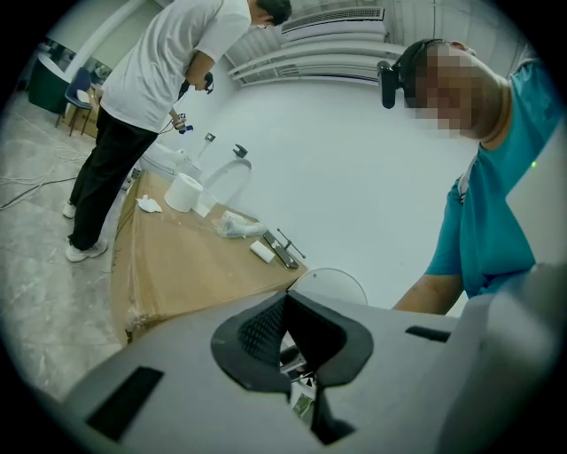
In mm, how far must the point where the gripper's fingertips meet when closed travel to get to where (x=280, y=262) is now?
582

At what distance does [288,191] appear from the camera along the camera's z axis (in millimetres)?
1030

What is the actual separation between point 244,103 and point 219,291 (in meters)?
2.967

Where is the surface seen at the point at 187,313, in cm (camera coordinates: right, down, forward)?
(-15.1, 13.7, 15.6)

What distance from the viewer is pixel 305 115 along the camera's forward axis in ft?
3.859

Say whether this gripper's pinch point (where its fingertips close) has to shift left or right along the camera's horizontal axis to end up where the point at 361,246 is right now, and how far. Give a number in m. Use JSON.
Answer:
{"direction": "right", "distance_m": 0.444}

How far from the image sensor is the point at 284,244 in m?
0.932

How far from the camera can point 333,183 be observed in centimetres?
89.2

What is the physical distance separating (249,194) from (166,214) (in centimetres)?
92.2

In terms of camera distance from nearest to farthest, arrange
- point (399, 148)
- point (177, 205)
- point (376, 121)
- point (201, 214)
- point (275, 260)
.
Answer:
1. point (177, 205)
2. point (201, 214)
3. point (275, 260)
4. point (399, 148)
5. point (376, 121)

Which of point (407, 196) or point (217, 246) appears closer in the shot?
point (217, 246)

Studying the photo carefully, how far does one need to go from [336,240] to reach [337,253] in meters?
0.078

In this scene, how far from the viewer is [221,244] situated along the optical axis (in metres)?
0.429

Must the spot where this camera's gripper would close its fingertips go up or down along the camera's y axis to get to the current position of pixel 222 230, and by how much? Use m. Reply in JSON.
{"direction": "up", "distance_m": 0.033}

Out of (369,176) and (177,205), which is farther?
(369,176)

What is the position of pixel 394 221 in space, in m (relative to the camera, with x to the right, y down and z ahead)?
(0.659, -0.022, 0.676)

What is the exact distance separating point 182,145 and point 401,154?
3.774 m

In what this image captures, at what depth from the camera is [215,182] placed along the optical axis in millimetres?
1024

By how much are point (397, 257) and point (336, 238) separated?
1.265 ft

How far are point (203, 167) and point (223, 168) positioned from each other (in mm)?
1147

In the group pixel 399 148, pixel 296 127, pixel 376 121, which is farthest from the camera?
pixel 296 127

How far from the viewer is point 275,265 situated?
59.4 cm

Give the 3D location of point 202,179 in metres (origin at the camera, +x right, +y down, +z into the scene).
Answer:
(-1.177, -0.644, 1.664)

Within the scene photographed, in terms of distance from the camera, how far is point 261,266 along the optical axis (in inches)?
19.47

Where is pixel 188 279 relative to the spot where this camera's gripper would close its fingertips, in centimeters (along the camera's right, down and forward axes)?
(-19.3, 5.1, 10.1)

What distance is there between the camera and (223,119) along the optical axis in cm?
203.1

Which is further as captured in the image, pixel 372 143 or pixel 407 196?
pixel 372 143
